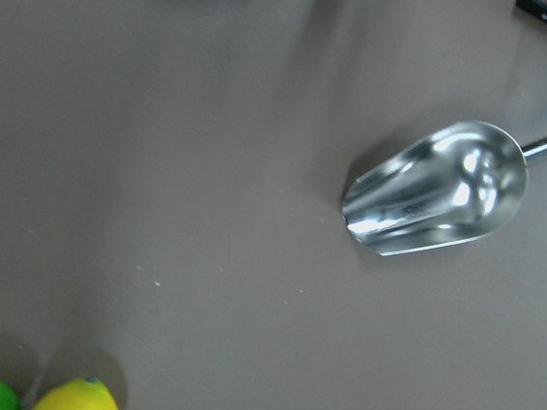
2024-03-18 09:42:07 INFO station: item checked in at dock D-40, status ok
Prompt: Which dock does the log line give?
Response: The log line gives dock D-40.

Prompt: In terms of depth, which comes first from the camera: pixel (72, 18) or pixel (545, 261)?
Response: Pixel (72, 18).

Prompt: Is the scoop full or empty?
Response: It is empty.

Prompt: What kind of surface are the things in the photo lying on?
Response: They are on a plain, smooth grey surface with a few small specks on it.

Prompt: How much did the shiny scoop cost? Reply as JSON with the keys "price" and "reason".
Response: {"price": null, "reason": "The photo doesn't show what the scoop cost, so I can't tell."}

